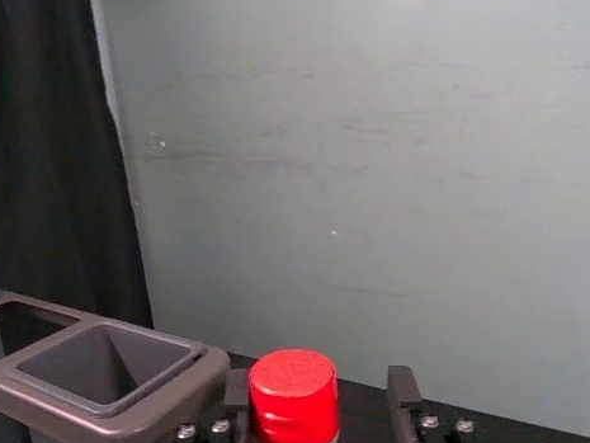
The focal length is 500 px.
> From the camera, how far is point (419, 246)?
0.715 meters.
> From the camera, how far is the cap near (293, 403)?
0.161 meters.
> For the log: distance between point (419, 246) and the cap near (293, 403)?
0.582 meters.
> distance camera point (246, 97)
0.777 meters.
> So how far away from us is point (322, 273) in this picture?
0.802 meters.
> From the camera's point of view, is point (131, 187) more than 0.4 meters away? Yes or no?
Yes.
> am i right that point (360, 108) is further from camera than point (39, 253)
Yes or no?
No.
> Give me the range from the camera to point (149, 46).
0.840 meters.
